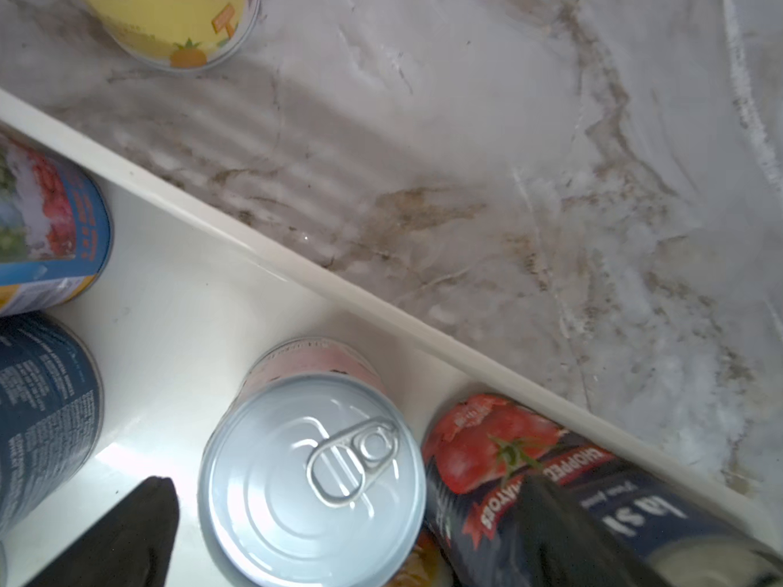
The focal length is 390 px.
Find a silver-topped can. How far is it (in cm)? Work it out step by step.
Location: (313, 491)
Endpoints: (219, 425), (415, 538)
Size in the image = sqrt((415 - 219)**2 + (538 - 425)**2) = 226 px
True size ~ 7.4 cm
Depth = focal length * true size / size in the image = 390 * 7.4 / 226 = 12.8 cm
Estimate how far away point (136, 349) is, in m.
0.178
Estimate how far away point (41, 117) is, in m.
0.099
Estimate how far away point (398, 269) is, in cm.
19.3
